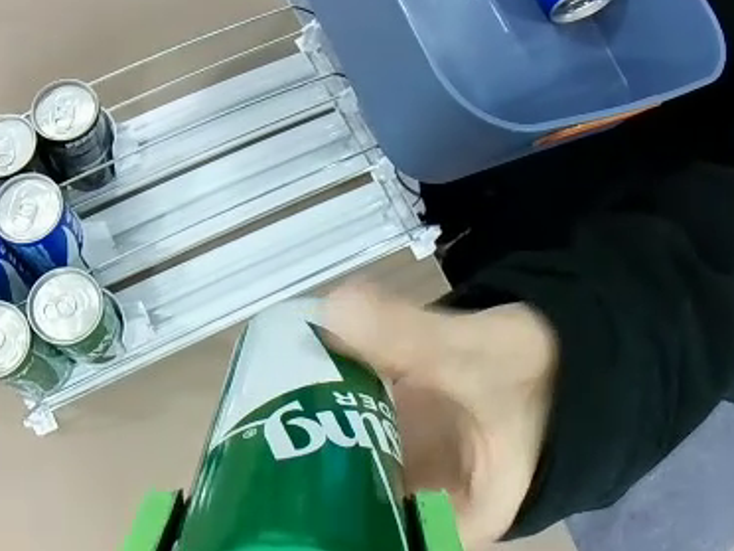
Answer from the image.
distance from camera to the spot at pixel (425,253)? Roughly 24.8 inches.
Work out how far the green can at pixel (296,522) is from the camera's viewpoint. Roughly 4.2 inches.
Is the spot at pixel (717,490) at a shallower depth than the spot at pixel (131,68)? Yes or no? No.
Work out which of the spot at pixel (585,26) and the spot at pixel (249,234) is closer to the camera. The spot at pixel (585,26).
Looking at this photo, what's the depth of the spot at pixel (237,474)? Roughly 4.8 inches.
